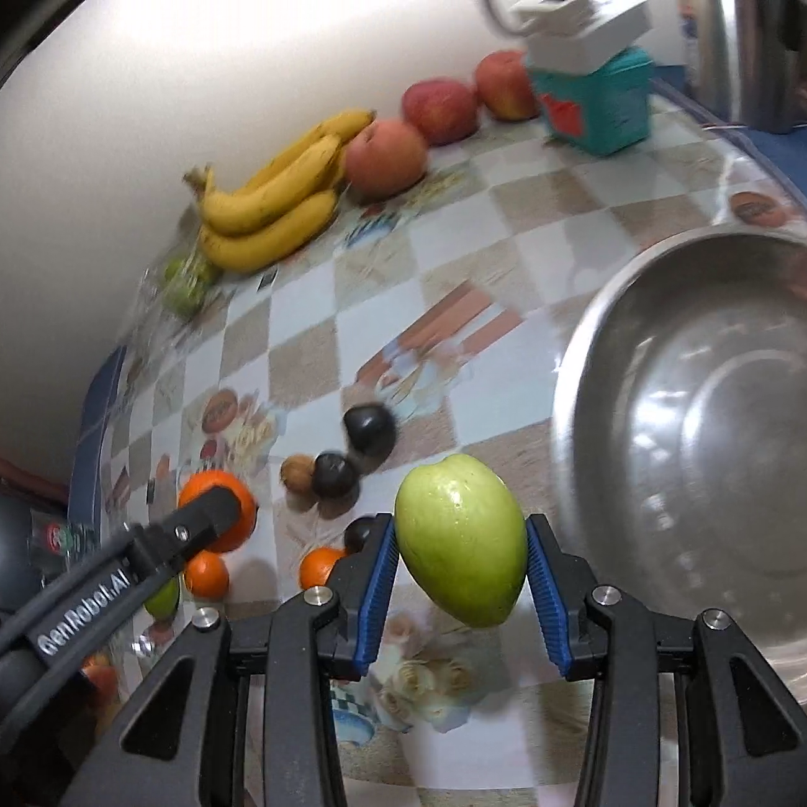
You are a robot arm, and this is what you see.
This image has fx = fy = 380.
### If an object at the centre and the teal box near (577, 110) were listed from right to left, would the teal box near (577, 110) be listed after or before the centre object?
before

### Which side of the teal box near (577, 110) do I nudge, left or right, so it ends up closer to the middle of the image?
right

